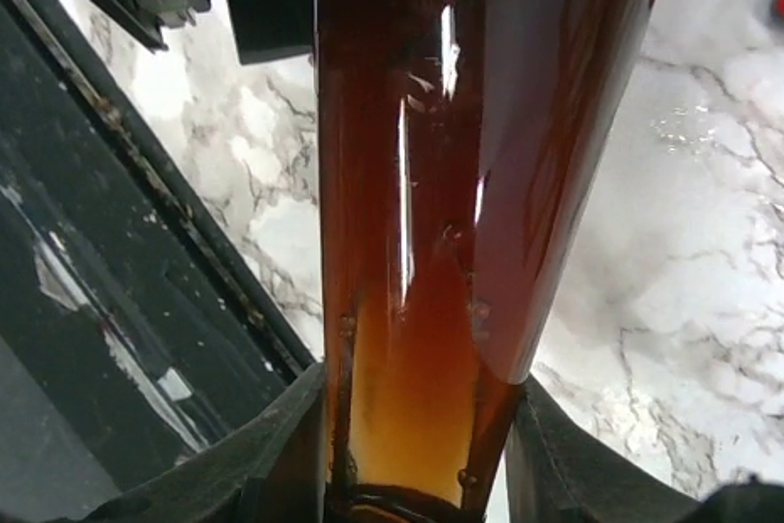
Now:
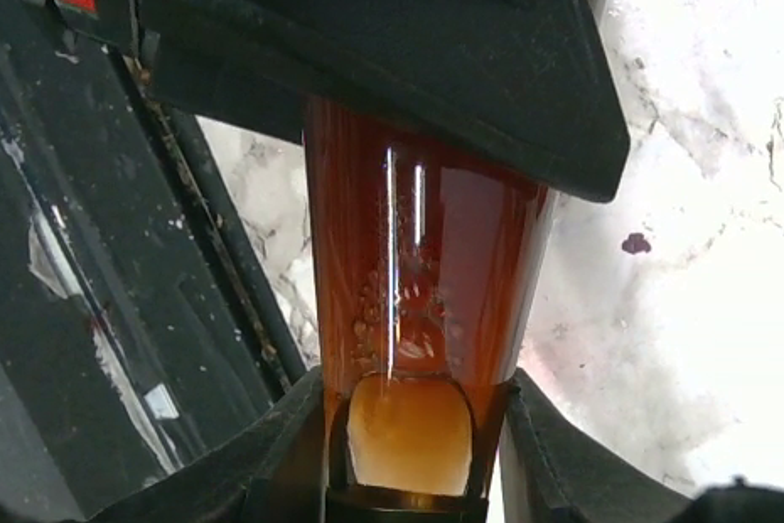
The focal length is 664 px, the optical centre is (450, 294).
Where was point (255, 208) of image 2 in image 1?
[208, 184]
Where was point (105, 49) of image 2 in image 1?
[63, 86]
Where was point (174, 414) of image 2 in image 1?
[187, 393]
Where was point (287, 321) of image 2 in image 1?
[260, 280]
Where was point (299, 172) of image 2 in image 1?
[236, 141]
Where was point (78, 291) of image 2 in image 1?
[85, 301]
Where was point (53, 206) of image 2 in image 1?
[51, 233]
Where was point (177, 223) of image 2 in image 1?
[151, 218]
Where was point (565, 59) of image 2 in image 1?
moved
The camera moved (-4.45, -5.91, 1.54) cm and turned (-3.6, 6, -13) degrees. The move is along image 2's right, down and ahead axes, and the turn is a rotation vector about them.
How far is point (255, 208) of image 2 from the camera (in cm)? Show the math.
Same point in image 1: (208, 184)
Lens distortion: small
With the camera's turn undone = (208, 184) rotated by (3.6, -6, 13) degrees = (160, 72)
Shift in y = 72 − 208 = -136 px
Pixels from centre = 72 − 294 = -222 px
Depth = (focal length × move down − pixels from centre × move ahead) ÷ shift = (664 × (-5.91) − (-222) × 1.54) ÷ (-136) = (-3924.24 − (-341.88)) ÷ (-136) = -3582.36 ÷ (-136) = 26.3 cm
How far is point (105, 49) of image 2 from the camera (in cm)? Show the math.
Same point in image 1: (63, 86)
Lens distortion: small
With the camera's turn undone = (63, 86) rotated by (3.6, -6, 13) degrees = (21, -75)
Shift in y = -75 − 49 = -124 px
Pixels from centre = -75 − 294 = -369 px
Depth = (focal length × move down − pixels from centre × move ahead) ÷ shift = (664 × (-5.91) − (-369) × 1.54) ÷ (-124) = (-3924.24 − (-568.26)) ÷ (-124) = -3355.98 ÷ (-124) = 27.1 cm
